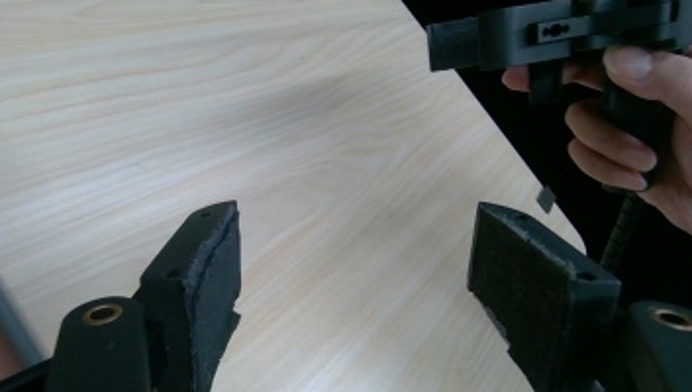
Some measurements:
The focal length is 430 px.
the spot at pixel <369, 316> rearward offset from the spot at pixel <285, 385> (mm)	58
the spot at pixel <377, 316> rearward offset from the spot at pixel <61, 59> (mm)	52
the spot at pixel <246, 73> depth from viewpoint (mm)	330
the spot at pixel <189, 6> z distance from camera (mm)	327
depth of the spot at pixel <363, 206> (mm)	339
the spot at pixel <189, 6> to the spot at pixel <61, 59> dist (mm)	116
